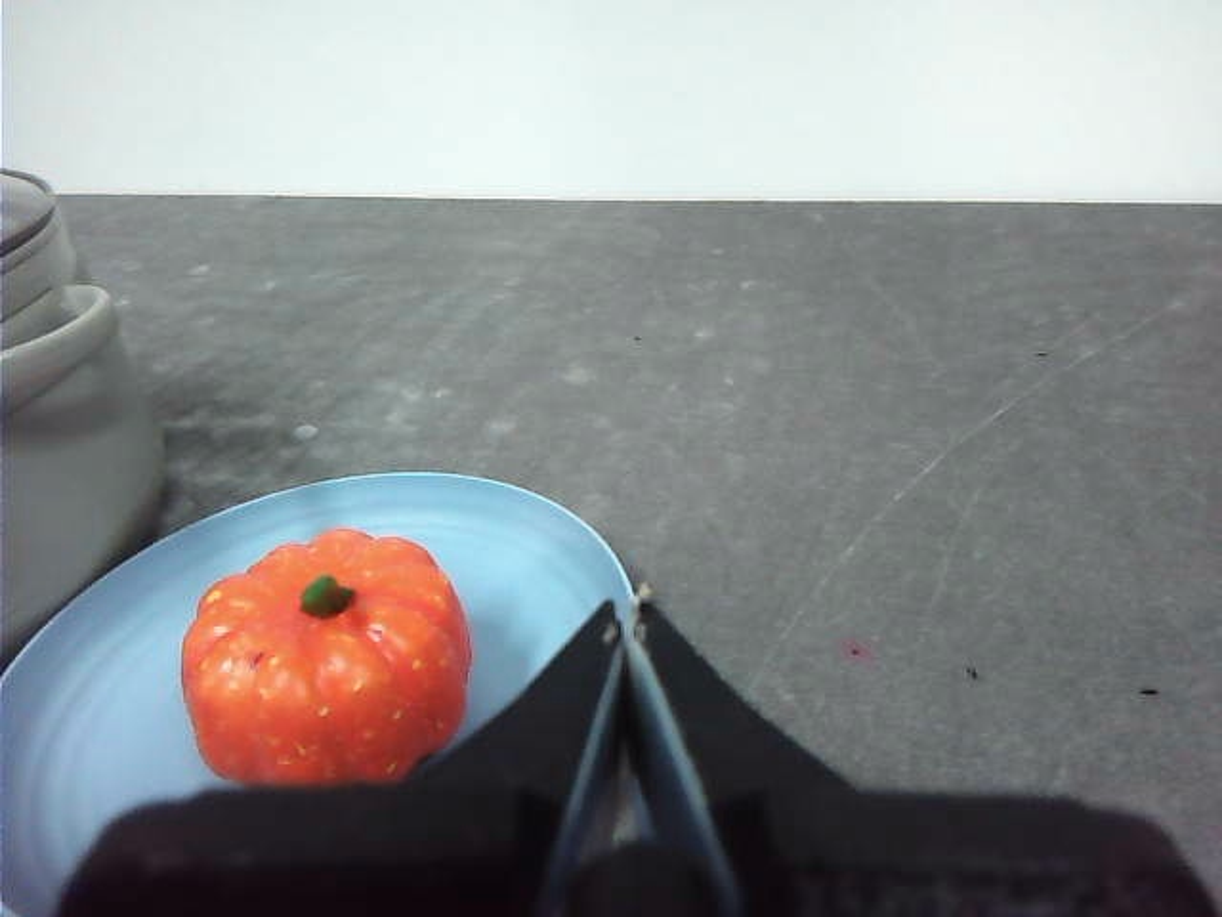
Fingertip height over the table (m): 0.125
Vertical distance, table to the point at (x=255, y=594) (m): 0.059
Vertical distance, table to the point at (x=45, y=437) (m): 0.085
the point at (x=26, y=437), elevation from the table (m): 0.089
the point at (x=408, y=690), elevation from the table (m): 0.044
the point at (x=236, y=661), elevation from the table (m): 0.058
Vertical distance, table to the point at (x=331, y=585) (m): 0.064
